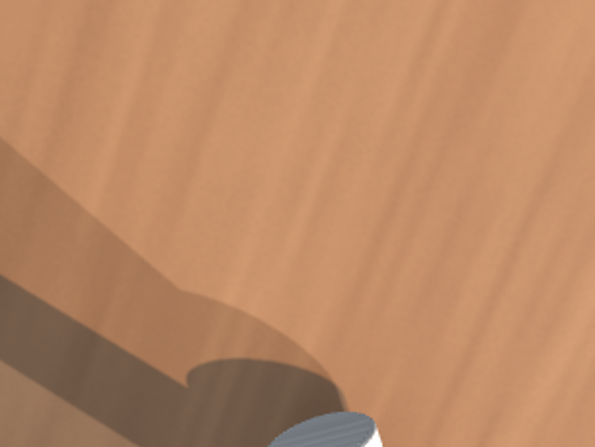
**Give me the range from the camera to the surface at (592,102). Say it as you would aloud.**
twelve centimetres

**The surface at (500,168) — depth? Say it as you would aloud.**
twelve centimetres

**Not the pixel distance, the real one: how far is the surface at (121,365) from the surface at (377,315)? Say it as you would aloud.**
three centimetres

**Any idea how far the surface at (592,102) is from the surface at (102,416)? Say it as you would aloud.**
seven centimetres

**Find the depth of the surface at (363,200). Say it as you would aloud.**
twelve centimetres

